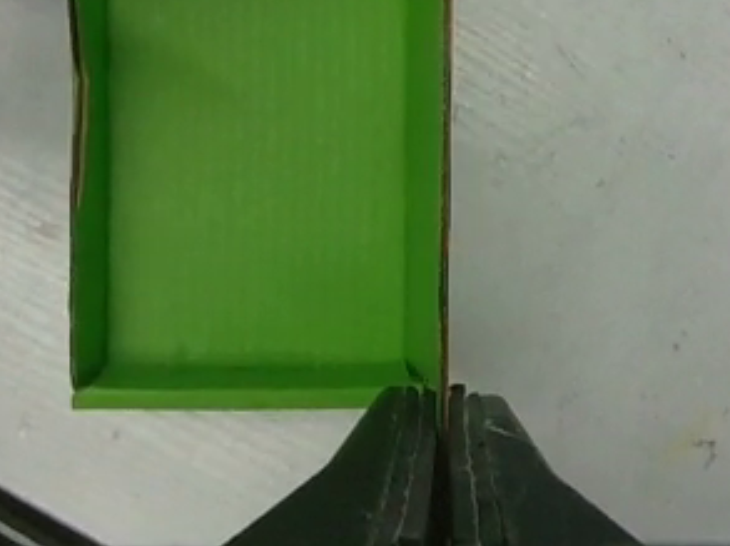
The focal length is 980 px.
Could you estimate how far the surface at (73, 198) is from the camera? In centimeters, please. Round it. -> 24
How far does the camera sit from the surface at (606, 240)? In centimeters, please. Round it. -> 26
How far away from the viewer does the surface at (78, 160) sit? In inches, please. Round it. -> 10
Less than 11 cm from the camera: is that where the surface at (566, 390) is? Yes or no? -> No
